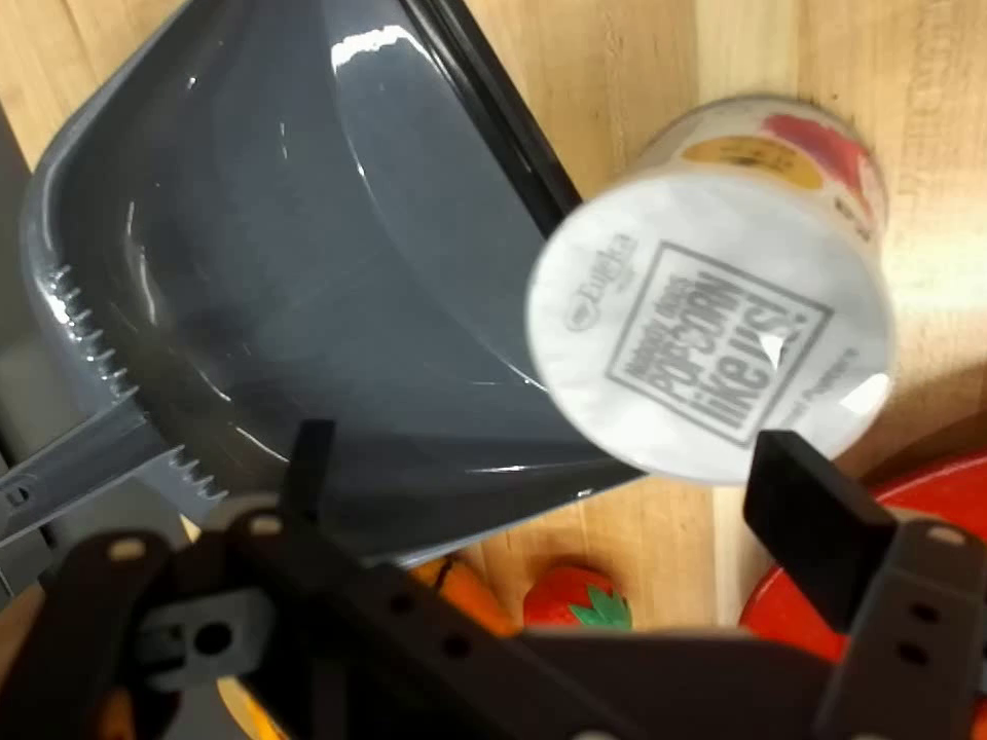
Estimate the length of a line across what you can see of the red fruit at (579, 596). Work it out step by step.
Physical span ≈ 4.4 cm
Opposite edges: (527, 594), (625, 598)
Apparent span = √((625 − 527)² + (598 − 594)²) = 98 px
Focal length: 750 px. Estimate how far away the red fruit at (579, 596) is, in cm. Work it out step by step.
Depth = focal length × physical span / apparent span = 750 × 4.4 / 98 = 33.7 cm
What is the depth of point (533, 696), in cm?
7.5
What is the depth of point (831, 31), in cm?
20.9
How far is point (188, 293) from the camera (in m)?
0.344
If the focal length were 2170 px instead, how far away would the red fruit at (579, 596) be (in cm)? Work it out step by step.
Depth = focal length × physical span / apparent span = 2170 × 4.4 / 98 = 97.4 cm
